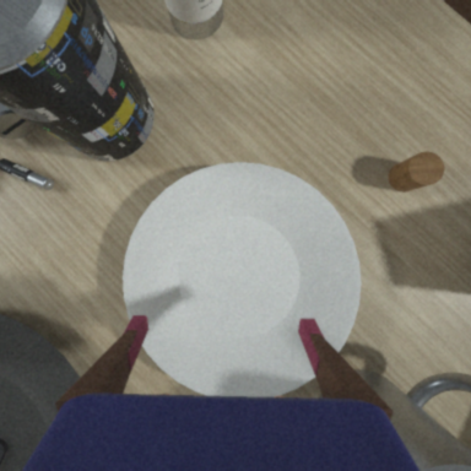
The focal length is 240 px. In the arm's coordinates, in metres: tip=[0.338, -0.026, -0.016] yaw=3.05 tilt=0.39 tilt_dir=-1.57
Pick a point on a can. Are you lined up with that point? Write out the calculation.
Can: at (42, 66)
Going straight down, the gripper lands at: (226, 300)
Offset right in the image ≈ -0.075 m
Offset up in the image ≈ 0.117 m
Image right, in the arm's axes = (cos(yaw), sin(yaw)) = (cos(3.05), sin(3.05)) = (-0.996, 0.091)
Image up, in the arm's axes = (-sin(yaw), cos(yaw)) = (-0.091, -0.996)
Move = offset right × image right + offset up × image up = -0.075 × (-0.996, 0.091) + 0.117 × (-0.091, -0.996) = (0.064, -0.123) m
Goal = tip + move = (0.338, -0.026) + (0.064, -0.123) = (0.402, -0.149) m
Distance to move = √(0.064² + (-0.123)²) = 0.139 m
Lined up (within 0.02 m)? 0.139 ≥ 0.02, so no
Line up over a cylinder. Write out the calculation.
Cylinder: at (416, 172)
Going straight down, the gripper lands at: (226, 300)
Offset right in the image ≈ 0.129 m
Offset up in the image ≈ 0.093 m
Image right, in the arm's axes = (cos(yaw), sin(yaw)) = (cos(3.05), sin(3.05)) = (-0.996, 0.091)
Image up, in the arm's axes = (-sin(yaw), cos(yaw)) = (-0.091, -0.996)
Move = offset right × image right + offset up × image up = 0.129 × (-0.996, 0.091) + 0.093 × (-0.091, -0.996) = (-0.137, -0.081) m
Goal = tip + move = (0.338, -0.026) + (-0.137, -0.081) = (0.201, -0.107) m
Distance to move = √((-0.137)² + (-0.081)²) = 0.159 m
Lined up before moving (within 0.02 m)? 0.159 ≥ 0.02, so no
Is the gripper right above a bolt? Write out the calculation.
Bolt: at (4, 120)
Going straight down, the gripper lands at: (226, 300)
Offset right in the image ≈ -0.167 m
Offset up in the image ≈ 0.134 m
Image right, in the arm's axes = (cos(yaw), sin(yaw)) = (cos(3.05), sin(3.05)) = (-0.996, 0.091)
Image up, in the arm's axes = (-sin(yaw), cos(yaw)) = (-0.091, -0.996)
Move = offset right × image right + offset up × image up = -0.167 × (-0.996, 0.091) + 0.134 × (-0.091, -0.996) = (0.154, -0.149) m
Goal = tip + move = (0.338, -0.026) + (0.154, -0.149) = (0.492, -0.175) m
Distance to move = √(0.154² + (-0.149)²) = 0.214 m
Lined up (within 0.02 m)? 0.214 ≥ 0.02, so no
